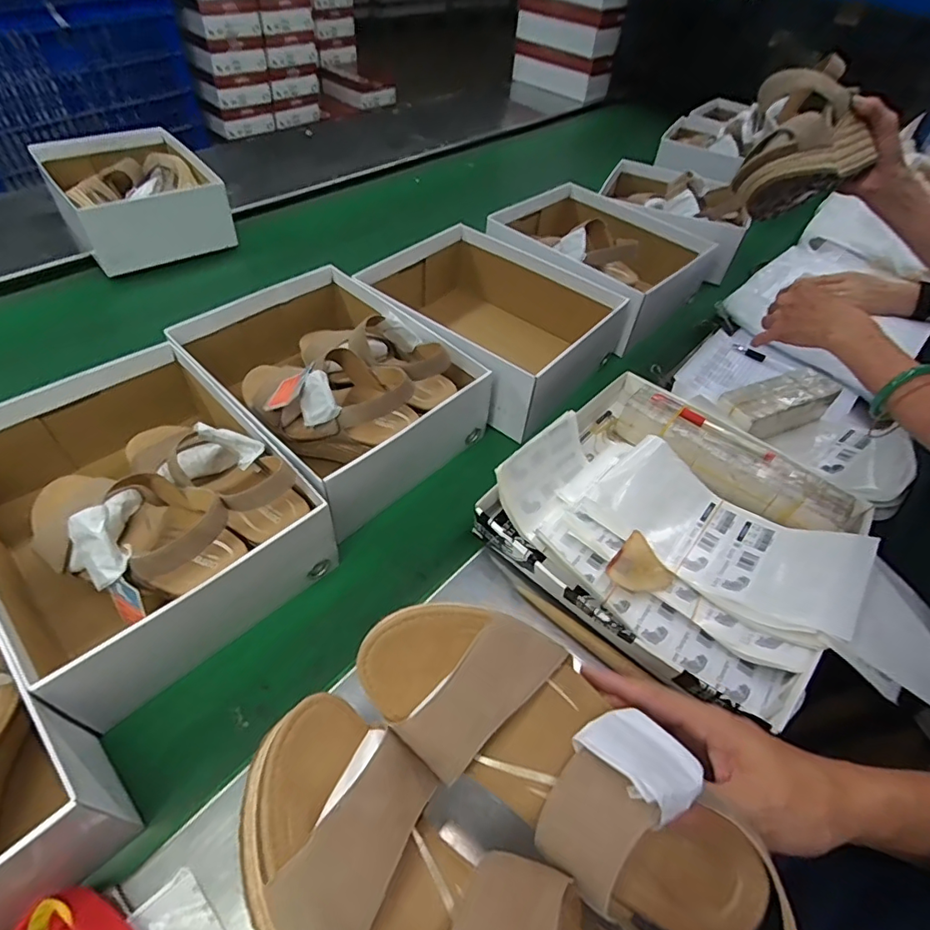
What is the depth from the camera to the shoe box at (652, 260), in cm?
85.8
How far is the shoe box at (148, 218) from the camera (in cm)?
88.1
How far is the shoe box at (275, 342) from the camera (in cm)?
62.4
